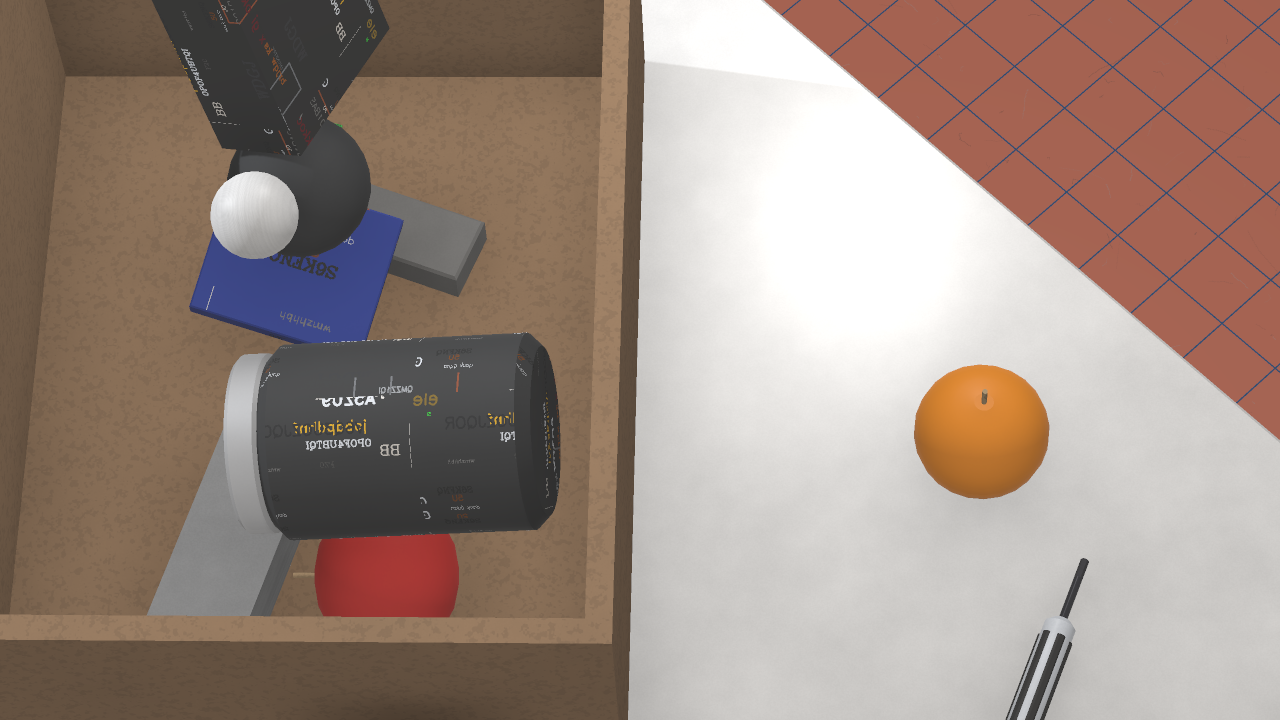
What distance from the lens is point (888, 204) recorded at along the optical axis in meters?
2.049

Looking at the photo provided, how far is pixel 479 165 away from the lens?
2064mm

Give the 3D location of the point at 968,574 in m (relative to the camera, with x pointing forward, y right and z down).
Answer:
(1.951, 0.152, 0.099)

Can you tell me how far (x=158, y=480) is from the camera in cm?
198.5

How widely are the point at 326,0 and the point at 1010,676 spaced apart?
17.30 inches

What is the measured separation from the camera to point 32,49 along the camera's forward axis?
2.005m

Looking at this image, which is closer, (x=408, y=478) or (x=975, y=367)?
(x=408, y=478)

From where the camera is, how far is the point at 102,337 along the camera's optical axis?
2023 millimetres

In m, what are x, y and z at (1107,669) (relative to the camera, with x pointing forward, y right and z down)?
(1.925, 0.214, 0.142)

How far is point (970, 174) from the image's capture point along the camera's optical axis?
2810mm

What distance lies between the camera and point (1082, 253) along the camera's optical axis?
277.7cm

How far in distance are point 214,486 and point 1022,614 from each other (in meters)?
0.378

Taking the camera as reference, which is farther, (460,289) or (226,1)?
(460,289)

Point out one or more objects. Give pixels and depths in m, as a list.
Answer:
- block (431, 241): 2.022 m
- jar (394, 437): 1.824 m

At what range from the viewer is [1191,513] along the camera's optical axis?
77.27 inches

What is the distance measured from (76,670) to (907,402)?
0.436 meters

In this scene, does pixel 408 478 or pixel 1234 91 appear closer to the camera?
pixel 408 478

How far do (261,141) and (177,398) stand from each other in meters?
0.153
